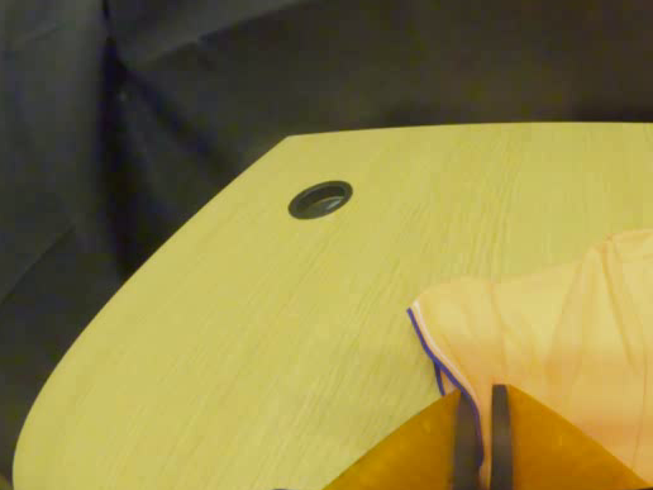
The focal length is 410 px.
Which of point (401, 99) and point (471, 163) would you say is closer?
point (471, 163)

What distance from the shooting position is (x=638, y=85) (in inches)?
9.79

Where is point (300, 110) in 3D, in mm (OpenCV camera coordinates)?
(-43, -190, 492)

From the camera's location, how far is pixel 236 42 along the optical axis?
47.1 cm

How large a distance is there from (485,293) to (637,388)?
9.3 cm

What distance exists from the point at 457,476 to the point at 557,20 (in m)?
0.376

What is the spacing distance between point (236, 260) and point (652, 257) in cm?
28.2

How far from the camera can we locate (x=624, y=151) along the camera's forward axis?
238 mm

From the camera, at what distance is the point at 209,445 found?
180 millimetres

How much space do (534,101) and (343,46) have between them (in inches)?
8.68

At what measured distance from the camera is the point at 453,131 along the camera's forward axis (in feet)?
1.187

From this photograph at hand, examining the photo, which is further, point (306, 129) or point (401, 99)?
point (306, 129)

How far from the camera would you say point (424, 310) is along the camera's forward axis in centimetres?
19.2

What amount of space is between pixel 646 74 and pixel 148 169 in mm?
899

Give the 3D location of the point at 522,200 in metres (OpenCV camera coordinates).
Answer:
(0.127, -0.033, 0.239)

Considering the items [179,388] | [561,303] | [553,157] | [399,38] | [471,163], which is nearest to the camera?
[561,303]

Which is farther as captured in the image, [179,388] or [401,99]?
[401,99]

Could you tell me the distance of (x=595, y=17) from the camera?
23.2cm

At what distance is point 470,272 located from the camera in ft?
0.683

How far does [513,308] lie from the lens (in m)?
0.176

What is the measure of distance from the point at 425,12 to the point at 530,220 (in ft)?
0.862

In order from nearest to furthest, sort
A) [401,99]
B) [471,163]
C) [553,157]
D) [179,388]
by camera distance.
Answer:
1. [179,388]
2. [553,157]
3. [471,163]
4. [401,99]

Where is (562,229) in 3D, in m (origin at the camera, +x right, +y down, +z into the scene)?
(0.136, -0.008, 0.204)
